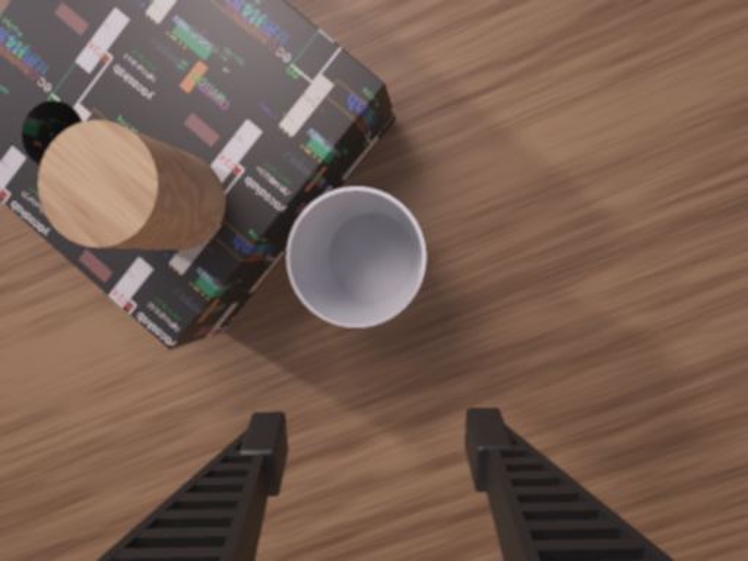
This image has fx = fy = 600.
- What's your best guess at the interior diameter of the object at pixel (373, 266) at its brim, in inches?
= 1.8
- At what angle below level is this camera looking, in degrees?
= 83
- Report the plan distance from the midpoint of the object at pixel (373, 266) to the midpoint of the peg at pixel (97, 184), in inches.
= 2.7
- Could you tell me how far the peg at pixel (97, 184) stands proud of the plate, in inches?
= 2.1
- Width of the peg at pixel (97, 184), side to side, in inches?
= 1.4
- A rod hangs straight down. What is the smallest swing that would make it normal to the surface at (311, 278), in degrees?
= 85
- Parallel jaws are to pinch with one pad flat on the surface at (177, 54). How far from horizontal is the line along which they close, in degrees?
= 90
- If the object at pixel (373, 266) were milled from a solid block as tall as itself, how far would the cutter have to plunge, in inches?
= 2.0
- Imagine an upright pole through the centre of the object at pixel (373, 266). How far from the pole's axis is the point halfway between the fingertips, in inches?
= 1.7
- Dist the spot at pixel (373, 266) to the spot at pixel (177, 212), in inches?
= 3.9
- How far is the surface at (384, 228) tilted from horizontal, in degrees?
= 0
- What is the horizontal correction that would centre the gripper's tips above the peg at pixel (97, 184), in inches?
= 4.0
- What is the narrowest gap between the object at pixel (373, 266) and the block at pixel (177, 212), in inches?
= 0.3
